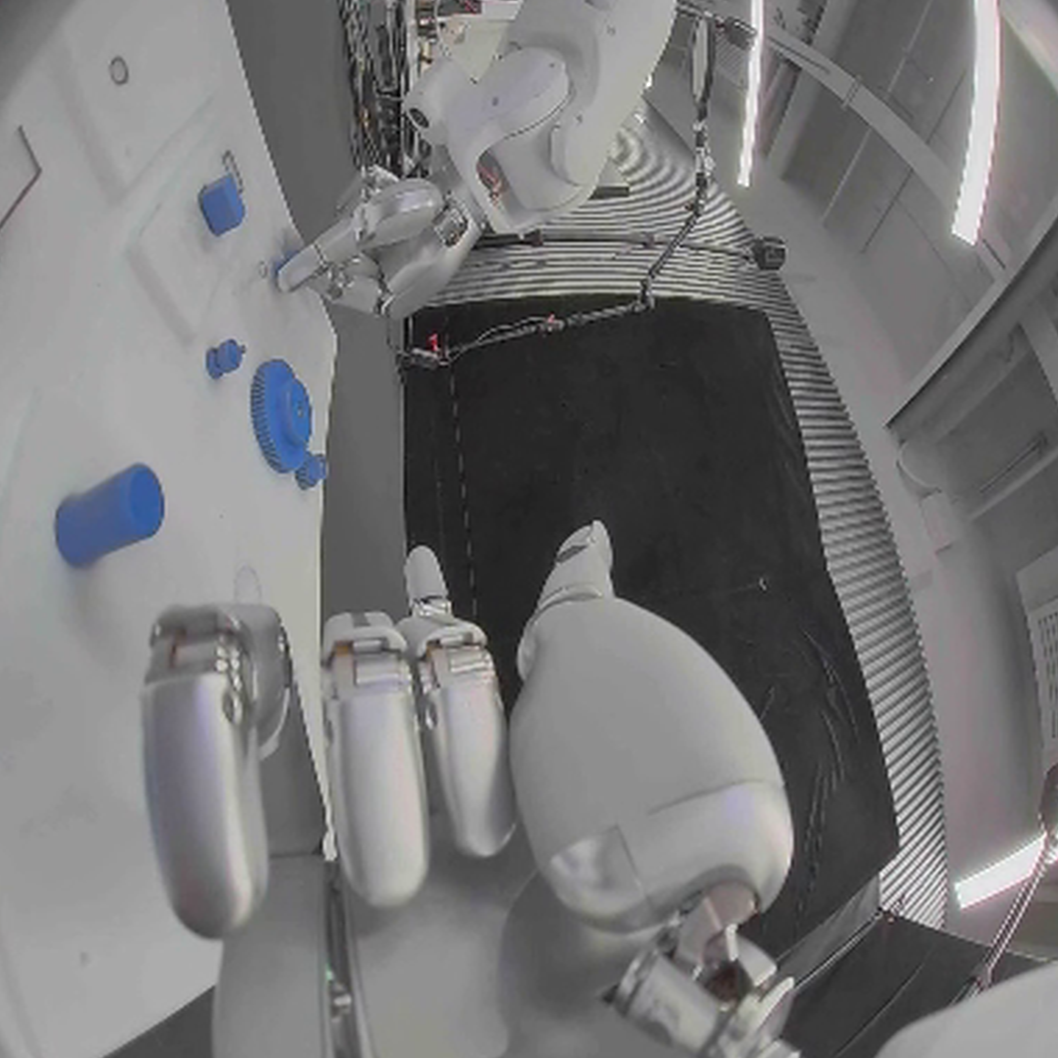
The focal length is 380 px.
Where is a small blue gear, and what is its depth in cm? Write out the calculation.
Pixel: (282, 407)
Edges: (281, 360), (281, 471)
Apparent size = 471 − 360 = 111 px
Physical size ≈ 6.2 cm
Depth = focal length × physical size ÷ apparent size = 380 × 6.2 ÷ 111 = 21.2 cm
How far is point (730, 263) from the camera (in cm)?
132.3
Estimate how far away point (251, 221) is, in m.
0.163
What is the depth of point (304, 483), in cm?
24.4
